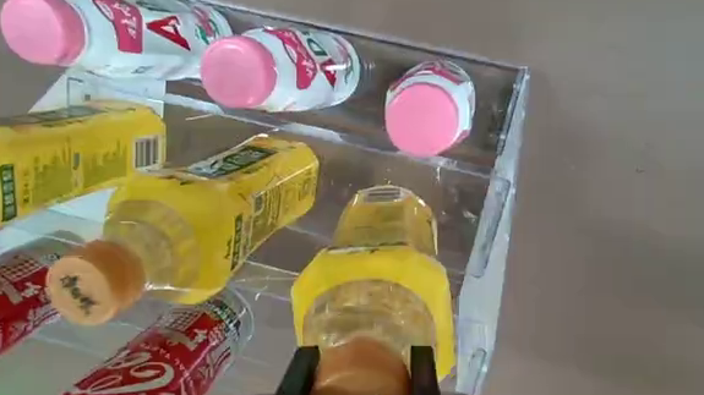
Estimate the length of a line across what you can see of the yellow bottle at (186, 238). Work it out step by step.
Physical span ≈ 6.7 cm
Endpoints: (164, 168), (206, 297)
Span in pixels = √((206 - 164)² + (297 - 168)²) = 136 px
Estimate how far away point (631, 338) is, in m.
0.480
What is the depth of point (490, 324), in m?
0.296
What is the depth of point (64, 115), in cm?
31.7
